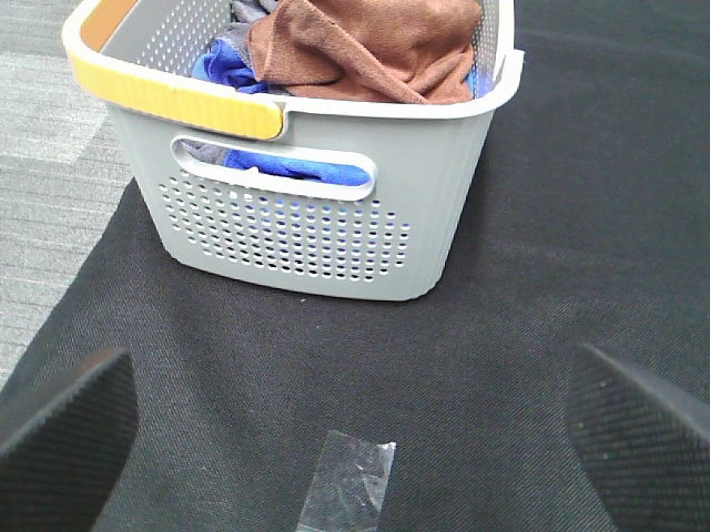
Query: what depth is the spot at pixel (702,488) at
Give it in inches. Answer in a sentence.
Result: From the viewpoint of this photo, the spot at pixel (702,488) is 3.2 inches away.
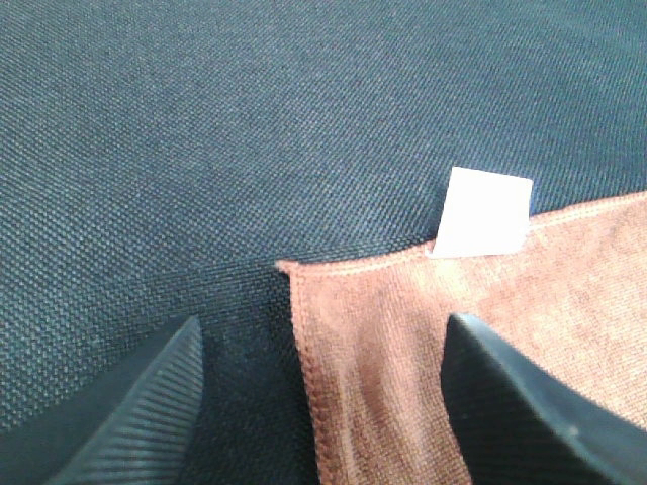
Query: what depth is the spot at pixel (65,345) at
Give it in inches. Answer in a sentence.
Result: From the viewpoint of this photo, the spot at pixel (65,345) is 5.1 inches away.
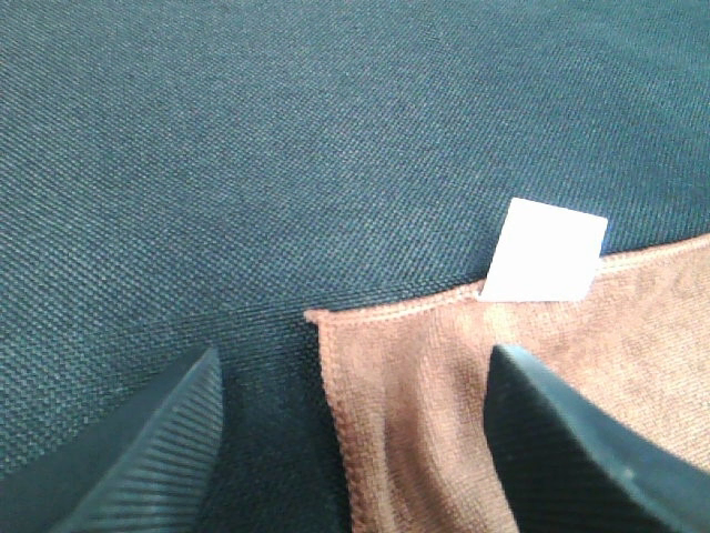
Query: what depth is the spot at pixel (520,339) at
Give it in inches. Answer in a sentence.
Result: From the viewpoint of this photo, the spot at pixel (520,339) is 6.0 inches away.
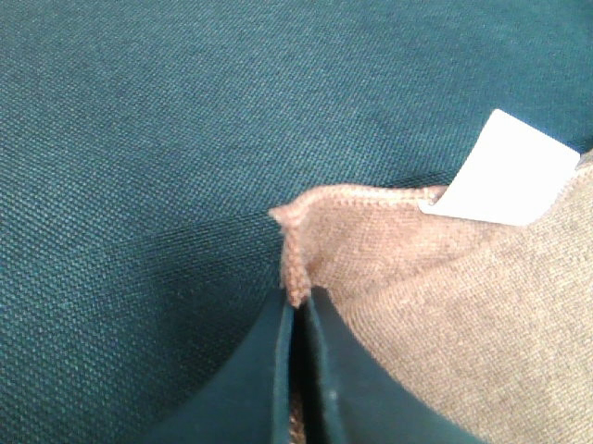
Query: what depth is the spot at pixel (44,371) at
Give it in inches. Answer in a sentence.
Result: From the viewpoint of this photo, the spot at pixel (44,371) is 4.8 inches away.
